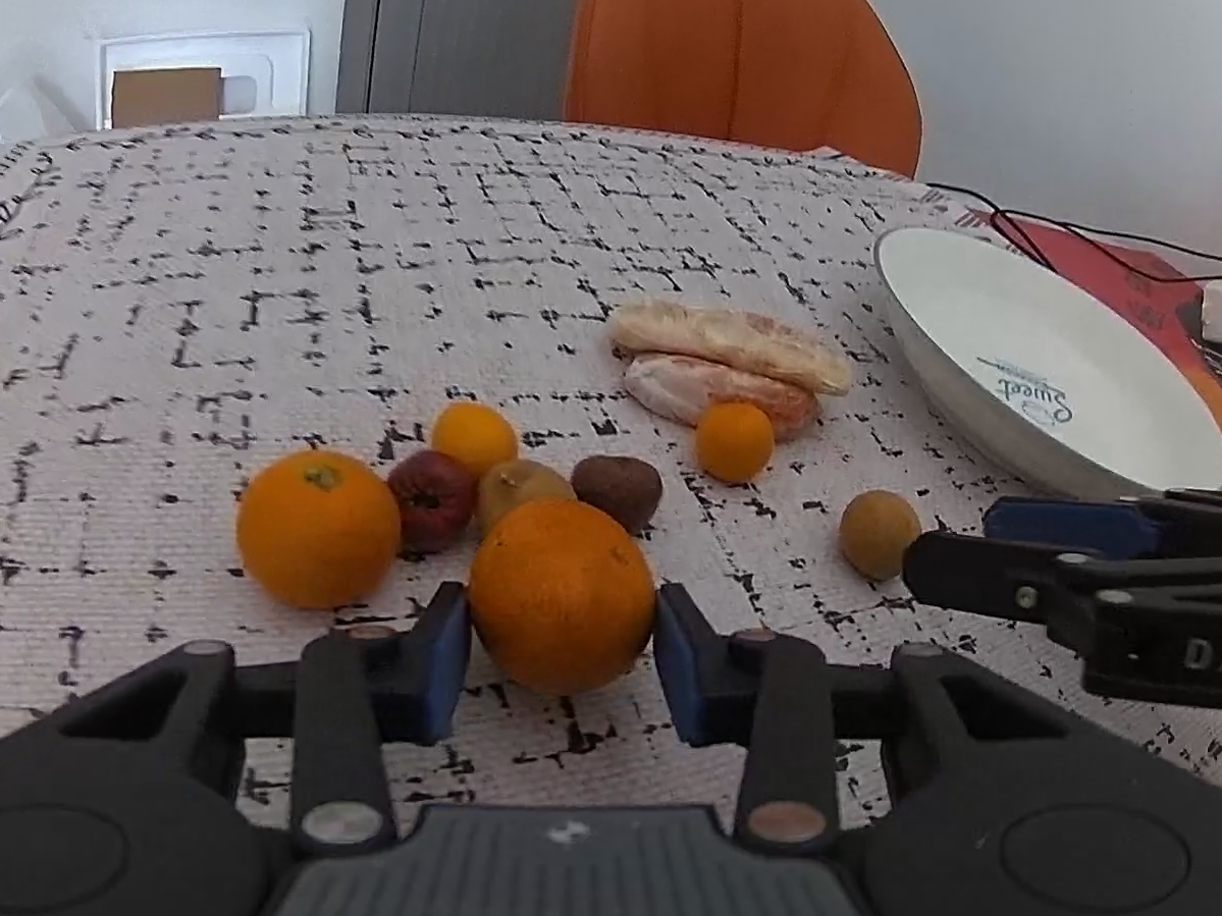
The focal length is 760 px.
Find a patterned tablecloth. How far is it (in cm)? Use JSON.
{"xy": [167, 313], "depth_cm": 24.6}
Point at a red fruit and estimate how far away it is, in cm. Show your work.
Pixel: (432, 501)
Edge pixels: (424, 450), (446, 549)
Apparent span = sqrt((446 - 424)^2 + (549 - 450)^2) = 101 px
Actual span ≈ 2.6 cm
Depth = focal length * actual span / apparent span = 760 * 2.6 / 101 = 19.6 cm
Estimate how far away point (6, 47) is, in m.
1.134
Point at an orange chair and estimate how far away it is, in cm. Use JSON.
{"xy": [738, 38], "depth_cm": 76.4}
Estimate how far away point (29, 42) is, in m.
1.153
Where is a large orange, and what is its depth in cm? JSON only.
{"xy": [562, 595], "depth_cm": 12.9}
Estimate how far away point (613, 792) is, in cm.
15.2
